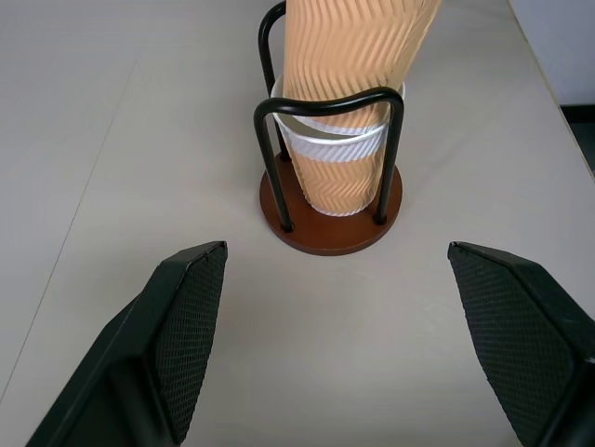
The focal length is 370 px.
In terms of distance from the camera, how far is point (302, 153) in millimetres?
201

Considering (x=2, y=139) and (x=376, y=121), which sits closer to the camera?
(x=376, y=121)

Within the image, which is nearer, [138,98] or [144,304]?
[144,304]

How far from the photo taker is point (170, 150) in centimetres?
31.8

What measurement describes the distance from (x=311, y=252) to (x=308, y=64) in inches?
5.24

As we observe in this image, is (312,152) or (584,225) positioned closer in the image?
(312,152)

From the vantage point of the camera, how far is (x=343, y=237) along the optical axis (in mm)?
255

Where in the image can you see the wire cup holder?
[330,233]

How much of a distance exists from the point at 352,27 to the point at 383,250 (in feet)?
0.52

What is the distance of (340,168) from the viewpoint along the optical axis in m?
0.20

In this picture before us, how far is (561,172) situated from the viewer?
0.896 ft

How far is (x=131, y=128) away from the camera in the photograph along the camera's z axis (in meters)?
0.34

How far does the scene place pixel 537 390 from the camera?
0.07 metres

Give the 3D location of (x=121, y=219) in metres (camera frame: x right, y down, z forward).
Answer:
(-0.140, -0.005, 0.291)

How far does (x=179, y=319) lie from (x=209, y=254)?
0.076 ft

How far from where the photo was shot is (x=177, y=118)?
33.6 cm

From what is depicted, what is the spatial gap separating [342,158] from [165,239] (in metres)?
0.16

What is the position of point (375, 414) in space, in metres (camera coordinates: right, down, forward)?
(0.045, 0.111, 0.213)
